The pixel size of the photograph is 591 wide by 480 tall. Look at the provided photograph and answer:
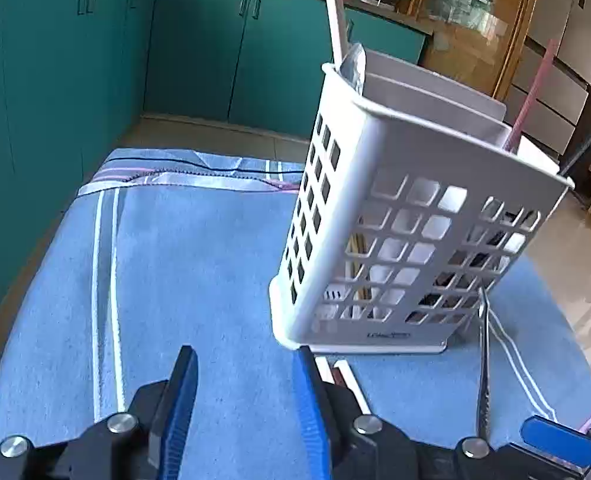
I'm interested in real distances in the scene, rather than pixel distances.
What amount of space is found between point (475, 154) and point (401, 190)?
0.036m

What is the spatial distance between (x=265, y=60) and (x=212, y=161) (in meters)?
1.366

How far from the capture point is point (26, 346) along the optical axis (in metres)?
0.157

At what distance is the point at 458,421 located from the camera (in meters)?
0.203

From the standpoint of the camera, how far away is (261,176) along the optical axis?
36.4 cm

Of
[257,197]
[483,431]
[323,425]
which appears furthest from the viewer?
[257,197]

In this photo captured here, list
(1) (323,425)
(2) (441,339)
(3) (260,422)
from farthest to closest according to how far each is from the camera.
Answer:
(2) (441,339) → (3) (260,422) → (1) (323,425)

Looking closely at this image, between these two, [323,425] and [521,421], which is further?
[521,421]

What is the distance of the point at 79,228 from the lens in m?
0.240

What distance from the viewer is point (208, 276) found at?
0.244 meters

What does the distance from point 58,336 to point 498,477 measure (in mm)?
213

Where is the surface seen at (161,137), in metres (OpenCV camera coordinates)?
(-0.570, -0.458, 1.470)

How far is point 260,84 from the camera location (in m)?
1.588

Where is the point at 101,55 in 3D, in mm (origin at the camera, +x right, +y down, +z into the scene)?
(-577, -589, 912)

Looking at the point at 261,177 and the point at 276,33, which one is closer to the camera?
the point at 261,177

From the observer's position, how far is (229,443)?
0.158 metres

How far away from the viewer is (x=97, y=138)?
105.6cm

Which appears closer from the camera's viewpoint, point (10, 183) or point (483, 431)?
point (483, 431)

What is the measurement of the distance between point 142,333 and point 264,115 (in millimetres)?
1630

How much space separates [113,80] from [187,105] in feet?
1.786

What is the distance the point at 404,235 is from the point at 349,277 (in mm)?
36

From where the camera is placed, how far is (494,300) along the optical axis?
1.046 ft

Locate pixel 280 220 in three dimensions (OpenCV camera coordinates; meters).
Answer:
(-0.013, -0.017, 0.316)
